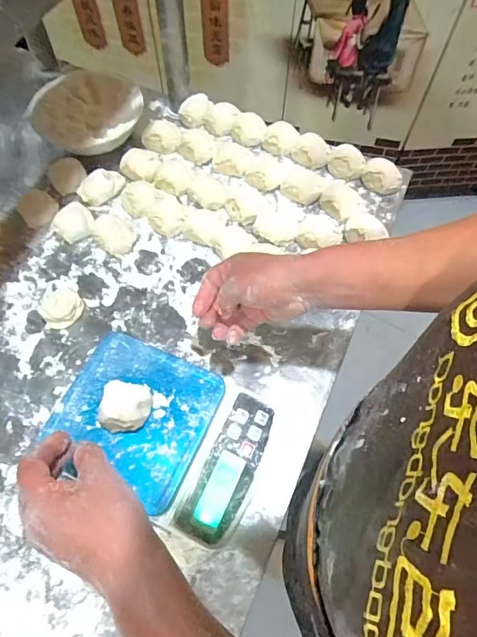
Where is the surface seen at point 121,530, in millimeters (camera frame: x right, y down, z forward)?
(-74, 135, 280)

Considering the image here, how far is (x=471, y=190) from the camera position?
1.580 meters

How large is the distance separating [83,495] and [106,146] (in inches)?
18.04

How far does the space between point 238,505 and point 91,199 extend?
0.424 metres

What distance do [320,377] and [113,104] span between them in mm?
472

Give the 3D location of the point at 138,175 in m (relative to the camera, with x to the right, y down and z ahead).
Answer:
(-0.137, -0.195, 0.600)

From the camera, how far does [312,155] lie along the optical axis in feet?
2.094

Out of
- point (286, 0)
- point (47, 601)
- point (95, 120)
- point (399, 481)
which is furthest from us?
point (286, 0)

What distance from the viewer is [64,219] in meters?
0.557

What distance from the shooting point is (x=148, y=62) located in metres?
1.118

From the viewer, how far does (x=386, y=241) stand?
0.371m

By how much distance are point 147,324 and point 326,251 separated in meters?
0.251

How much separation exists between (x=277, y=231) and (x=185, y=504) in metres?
0.357

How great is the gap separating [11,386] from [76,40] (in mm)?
944

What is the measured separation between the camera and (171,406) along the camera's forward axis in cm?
44.5

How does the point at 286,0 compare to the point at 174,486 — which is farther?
the point at 286,0

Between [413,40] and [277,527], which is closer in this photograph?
[277,527]

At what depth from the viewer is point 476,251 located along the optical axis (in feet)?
1.086

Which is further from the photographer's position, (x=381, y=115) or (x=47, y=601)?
(x=381, y=115)

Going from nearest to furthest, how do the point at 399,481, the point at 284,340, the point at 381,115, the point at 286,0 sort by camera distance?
the point at 399,481, the point at 284,340, the point at 286,0, the point at 381,115

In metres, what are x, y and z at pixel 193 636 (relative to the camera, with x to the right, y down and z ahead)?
(-0.026, 0.183, 0.252)

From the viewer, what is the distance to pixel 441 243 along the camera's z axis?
347 millimetres

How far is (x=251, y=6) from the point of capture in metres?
0.966
